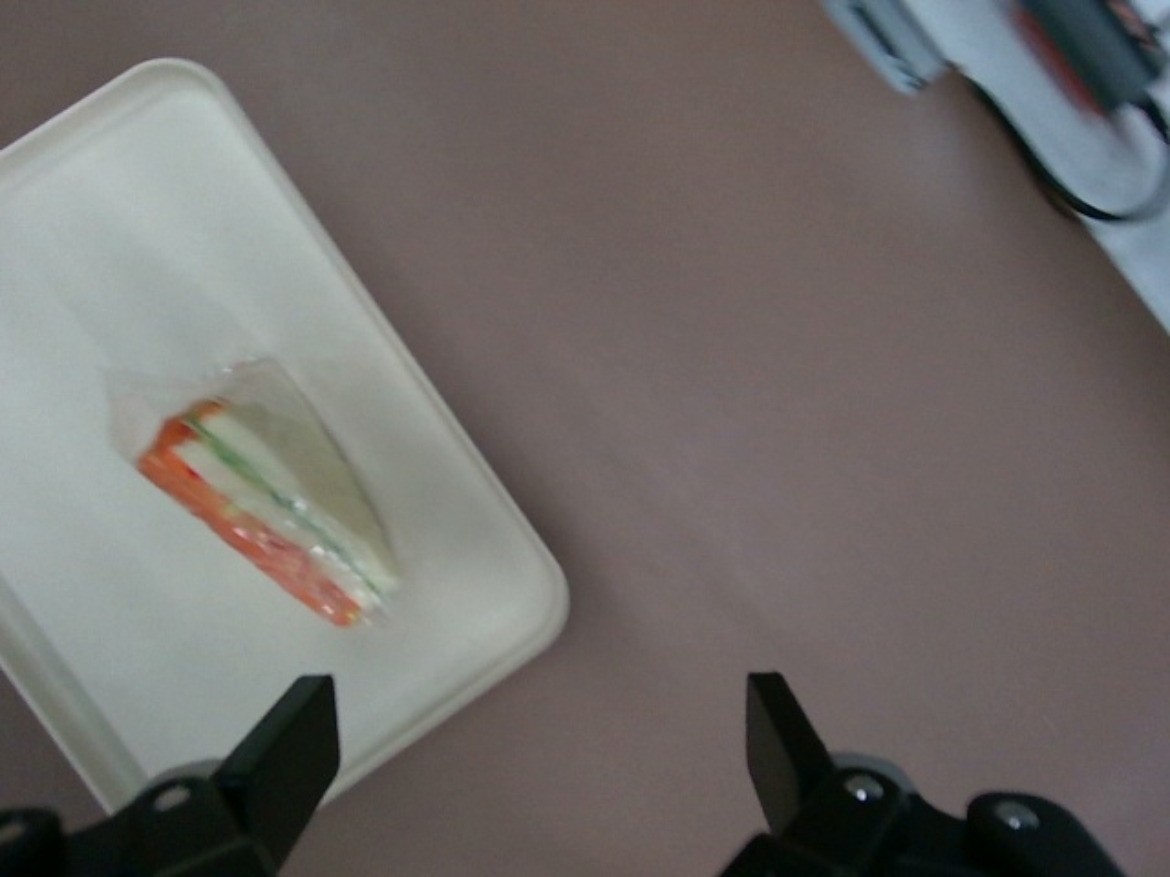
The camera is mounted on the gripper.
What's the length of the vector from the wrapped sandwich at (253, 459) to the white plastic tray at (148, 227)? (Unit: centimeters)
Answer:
18.7
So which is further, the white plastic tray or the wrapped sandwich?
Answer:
white plastic tray
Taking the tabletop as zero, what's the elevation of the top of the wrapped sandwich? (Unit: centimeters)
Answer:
10.8
